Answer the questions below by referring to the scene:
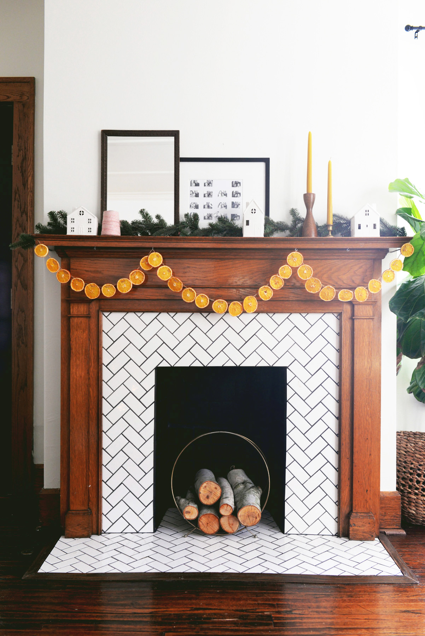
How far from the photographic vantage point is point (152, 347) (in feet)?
7.07

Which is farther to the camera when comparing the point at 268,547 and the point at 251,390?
the point at 251,390

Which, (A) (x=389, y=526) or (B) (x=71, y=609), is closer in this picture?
(B) (x=71, y=609)

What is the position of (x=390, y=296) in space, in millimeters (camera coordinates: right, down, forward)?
(907, -107, 2232)

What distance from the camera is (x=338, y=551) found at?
201 cm

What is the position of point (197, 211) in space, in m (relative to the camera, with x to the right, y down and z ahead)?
(-0.08, -0.54, 2.20)

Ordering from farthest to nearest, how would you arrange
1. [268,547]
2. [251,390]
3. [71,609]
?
[251,390] > [268,547] > [71,609]

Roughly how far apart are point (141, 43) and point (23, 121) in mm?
932

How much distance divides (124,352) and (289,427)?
2.94 ft

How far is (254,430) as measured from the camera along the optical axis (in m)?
2.49

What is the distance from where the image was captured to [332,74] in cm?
219

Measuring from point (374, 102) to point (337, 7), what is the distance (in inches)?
19.6

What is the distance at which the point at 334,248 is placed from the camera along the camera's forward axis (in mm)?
2039

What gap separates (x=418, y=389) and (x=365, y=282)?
0.82 m

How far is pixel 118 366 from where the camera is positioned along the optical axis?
7.07 ft

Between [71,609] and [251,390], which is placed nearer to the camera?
[71,609]

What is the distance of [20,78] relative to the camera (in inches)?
103

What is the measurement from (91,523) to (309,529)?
106 cm

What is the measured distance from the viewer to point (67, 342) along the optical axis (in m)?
2.14

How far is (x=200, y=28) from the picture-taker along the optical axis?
7.09ft

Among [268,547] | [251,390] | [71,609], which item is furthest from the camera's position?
[251,390]

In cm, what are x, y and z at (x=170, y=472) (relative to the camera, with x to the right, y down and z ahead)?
(-24, 91, 258)

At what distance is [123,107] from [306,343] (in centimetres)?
149
